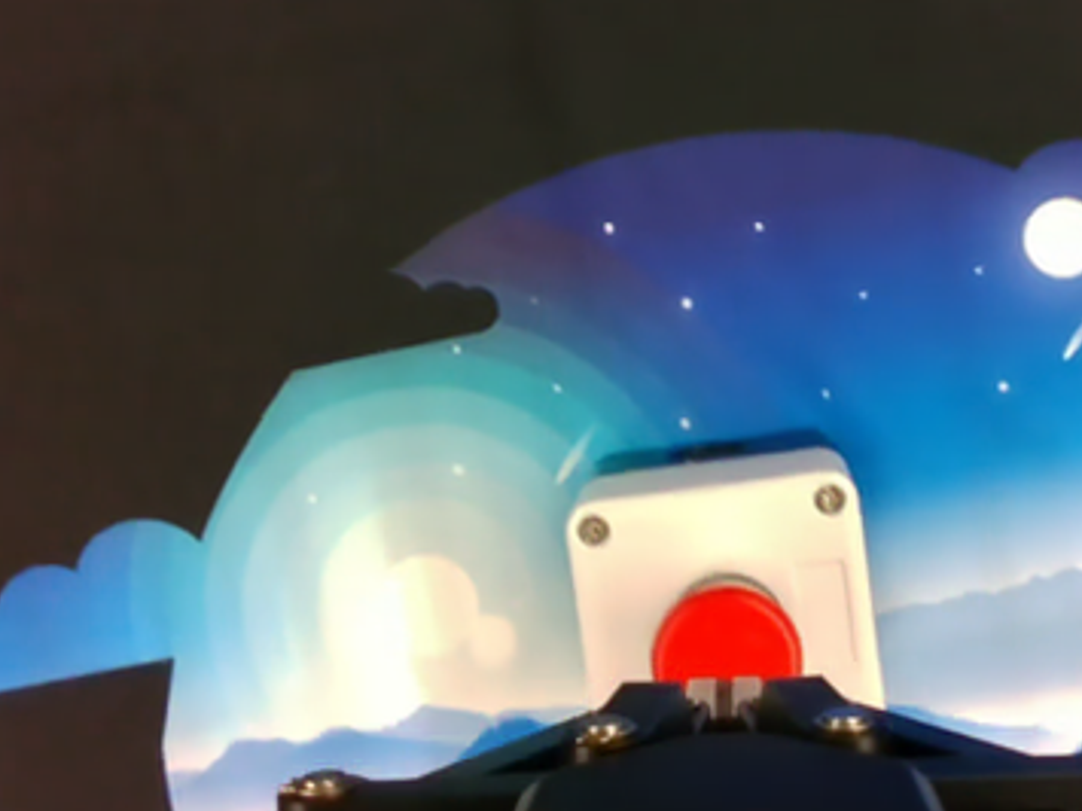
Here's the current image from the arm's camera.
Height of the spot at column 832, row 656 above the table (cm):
6.5
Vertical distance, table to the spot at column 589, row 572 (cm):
6.5
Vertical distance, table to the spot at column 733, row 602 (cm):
8.4
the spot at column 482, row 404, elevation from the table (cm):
0.0
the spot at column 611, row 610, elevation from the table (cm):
6.5
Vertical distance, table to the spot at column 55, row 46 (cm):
0.0
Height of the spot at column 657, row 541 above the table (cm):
6.5
